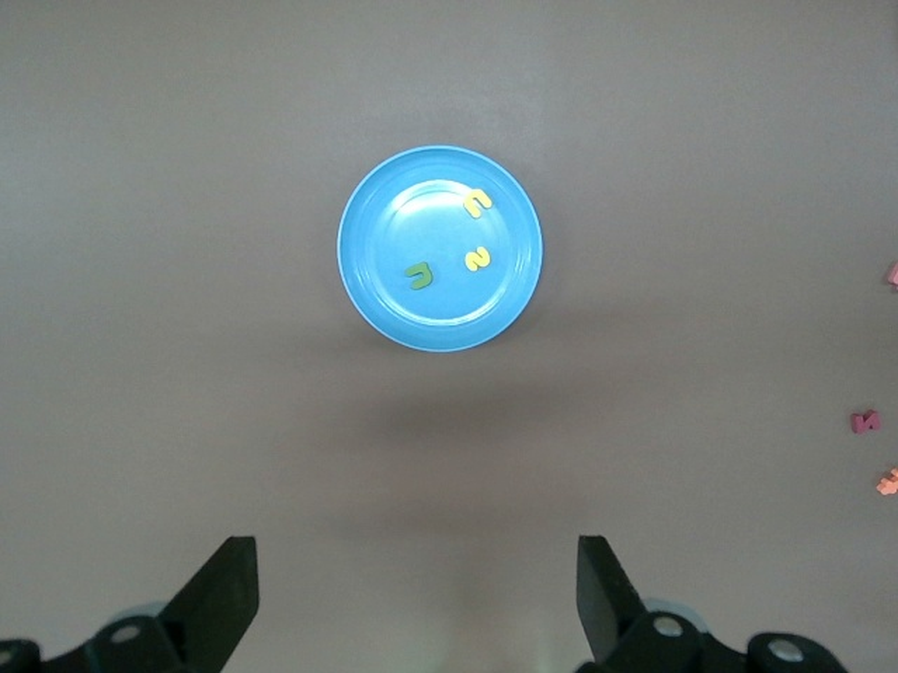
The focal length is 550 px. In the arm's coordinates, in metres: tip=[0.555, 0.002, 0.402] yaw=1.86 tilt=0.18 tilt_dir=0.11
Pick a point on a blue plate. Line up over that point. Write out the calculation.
Blue plate: at (441, 239)
Where the gripper would land: (454, 301)
Offset right in the image: about -0.012 m
Offset up in the image: about 0.063 m
Image right, in the arm's axes = (cos(yaw), sin(yaw)) = (cos(1.86), sin(1.86)) = (-0.285, 0.958)
Image up, in the arm's axes = (-sin(yaw), cos(yaw)) = (-0.958, -0.285)
Move = offset right * image right + offset up * image up = -0.012 * (-0.285, 0.958) + 0.063 * (-0.958, -0.285) = (-0.057, -0.029) m
Goal = tip + move = (0.555, 0.002) + (-0.057, -0.029) = (0.498, -0.027) m
Length of the move = sqrt((-0.057)^2 + (-0.029)^2) = 0.064 m
Lined up before the move (within 0.02 m)? 0.064 >= 0.02, so no
